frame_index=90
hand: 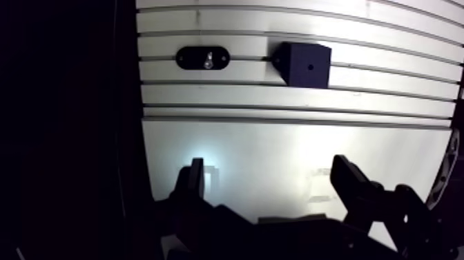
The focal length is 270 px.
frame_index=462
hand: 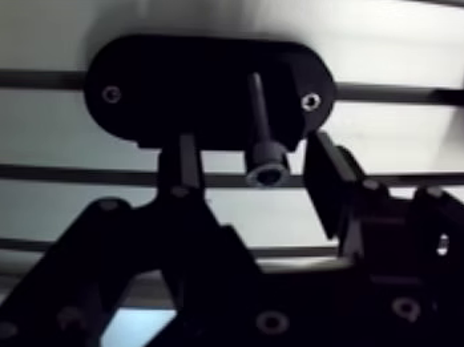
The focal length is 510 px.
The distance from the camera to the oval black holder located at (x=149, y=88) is 7.9 inches.
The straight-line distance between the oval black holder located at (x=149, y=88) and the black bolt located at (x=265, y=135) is 2.0 inches.
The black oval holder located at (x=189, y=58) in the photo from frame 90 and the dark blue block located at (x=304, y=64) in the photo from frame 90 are 8.4 inches apart.
